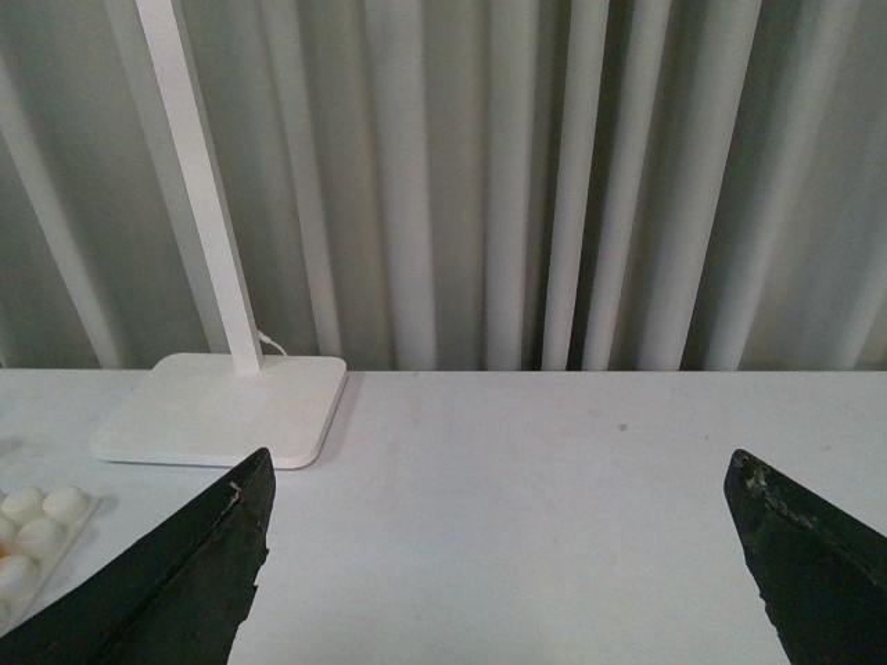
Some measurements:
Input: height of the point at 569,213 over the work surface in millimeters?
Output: 172 mm
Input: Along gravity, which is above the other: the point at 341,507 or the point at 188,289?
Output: The point at 188,289
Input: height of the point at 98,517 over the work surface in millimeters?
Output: 0 mm
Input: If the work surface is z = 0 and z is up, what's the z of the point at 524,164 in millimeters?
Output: 215 mm
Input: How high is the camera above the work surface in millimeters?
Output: 325 mm
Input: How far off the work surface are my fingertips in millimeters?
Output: 256 mm
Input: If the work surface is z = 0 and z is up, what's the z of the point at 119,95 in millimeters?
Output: 275 mm
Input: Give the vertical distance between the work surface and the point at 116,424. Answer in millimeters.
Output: 17 mm
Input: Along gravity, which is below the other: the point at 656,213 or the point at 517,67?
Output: The point at 656,213
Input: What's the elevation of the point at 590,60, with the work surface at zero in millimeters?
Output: 301 mm
